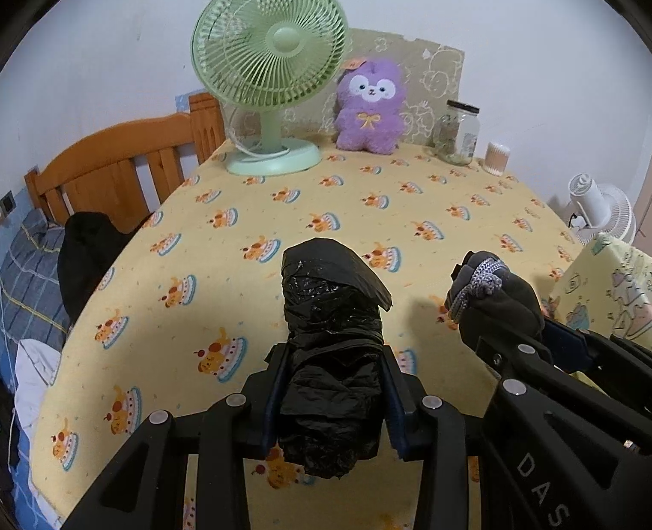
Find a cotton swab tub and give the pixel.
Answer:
(495, 159)

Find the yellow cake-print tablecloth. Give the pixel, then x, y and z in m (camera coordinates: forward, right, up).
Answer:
(311, 206), at (0.321, -0.018, 0.072)

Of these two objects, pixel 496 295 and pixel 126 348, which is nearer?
pixel 496 295

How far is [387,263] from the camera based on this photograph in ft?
0.80

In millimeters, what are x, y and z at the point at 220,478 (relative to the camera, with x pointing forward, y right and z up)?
(41, -24, -47)

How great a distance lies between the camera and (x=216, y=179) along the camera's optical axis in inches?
15.47

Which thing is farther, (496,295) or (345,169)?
(345,169)

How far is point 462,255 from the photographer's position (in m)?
0.26

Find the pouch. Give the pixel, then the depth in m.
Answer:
(495, 300), 0.102 m

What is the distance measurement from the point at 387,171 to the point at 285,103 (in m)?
0.20

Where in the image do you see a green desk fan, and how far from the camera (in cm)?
(270, 77), 27.1 cm

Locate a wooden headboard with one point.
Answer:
[127,172]

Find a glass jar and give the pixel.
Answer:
(457,133)

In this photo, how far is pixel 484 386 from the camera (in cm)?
14.7

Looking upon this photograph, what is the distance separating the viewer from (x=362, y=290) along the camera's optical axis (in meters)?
0.11

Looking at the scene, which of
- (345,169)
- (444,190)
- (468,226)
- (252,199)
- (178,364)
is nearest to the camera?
(178,364)

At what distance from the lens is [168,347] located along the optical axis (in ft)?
0.55

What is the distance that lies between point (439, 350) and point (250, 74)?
1.172 ft

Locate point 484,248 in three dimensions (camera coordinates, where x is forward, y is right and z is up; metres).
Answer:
(0.270, 0.185, 0.023)

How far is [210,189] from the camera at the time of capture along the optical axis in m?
0.37

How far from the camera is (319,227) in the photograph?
0.938 feet

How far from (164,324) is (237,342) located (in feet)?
0.23

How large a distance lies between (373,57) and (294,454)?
66.1cm
